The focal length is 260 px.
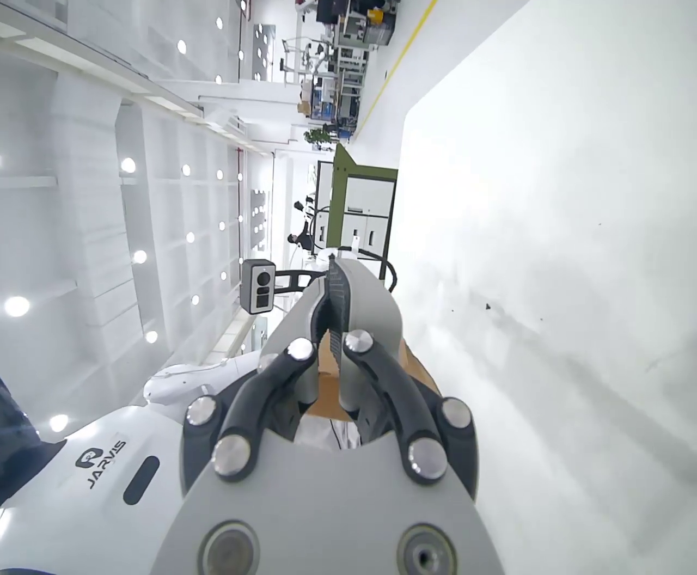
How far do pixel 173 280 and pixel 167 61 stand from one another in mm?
3836

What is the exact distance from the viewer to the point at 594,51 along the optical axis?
172 millimetres

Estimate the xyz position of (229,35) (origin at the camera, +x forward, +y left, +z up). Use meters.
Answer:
(5.153, 2.371, 5.046)

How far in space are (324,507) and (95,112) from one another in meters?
5.560

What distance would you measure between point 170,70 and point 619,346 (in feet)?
20.118

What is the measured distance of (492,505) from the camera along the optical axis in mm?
270

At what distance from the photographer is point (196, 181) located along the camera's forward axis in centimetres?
548.8

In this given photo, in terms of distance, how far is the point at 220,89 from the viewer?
183.00 inches

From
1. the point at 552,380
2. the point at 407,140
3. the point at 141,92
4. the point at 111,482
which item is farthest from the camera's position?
the point at 141,92

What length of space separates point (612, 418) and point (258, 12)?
7.117 m

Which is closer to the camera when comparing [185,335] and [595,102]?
[595,102]

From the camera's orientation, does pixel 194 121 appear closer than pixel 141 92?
No

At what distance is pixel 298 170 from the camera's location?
6669mm

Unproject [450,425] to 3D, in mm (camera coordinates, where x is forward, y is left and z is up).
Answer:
(66, -28, -39)

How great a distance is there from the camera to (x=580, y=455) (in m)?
0.177

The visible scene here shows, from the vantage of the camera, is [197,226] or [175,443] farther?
[197,226]

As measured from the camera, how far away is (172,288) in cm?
500.1

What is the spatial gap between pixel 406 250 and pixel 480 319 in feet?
1.016

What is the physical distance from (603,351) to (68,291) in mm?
5197

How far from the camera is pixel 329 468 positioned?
0.055 metres

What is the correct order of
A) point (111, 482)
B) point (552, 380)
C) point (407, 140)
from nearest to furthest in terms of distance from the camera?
point (552, 380), point (111, 482), point (407, 140)

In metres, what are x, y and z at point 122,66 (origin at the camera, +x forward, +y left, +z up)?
(3.258, 3.015, 2.863)

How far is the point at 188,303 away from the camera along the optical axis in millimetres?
5469
